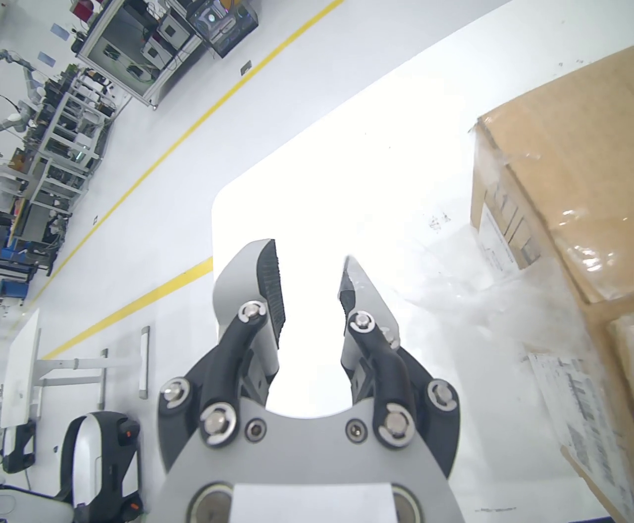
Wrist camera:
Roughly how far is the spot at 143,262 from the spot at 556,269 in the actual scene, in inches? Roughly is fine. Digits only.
94
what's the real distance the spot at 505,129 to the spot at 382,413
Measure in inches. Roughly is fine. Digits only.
6
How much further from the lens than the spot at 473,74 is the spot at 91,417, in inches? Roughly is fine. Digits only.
38
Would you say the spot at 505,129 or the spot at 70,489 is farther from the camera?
spot at 70,489
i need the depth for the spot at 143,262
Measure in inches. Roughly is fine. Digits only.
77
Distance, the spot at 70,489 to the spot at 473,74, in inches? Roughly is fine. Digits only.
92
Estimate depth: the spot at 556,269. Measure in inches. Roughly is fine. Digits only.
4
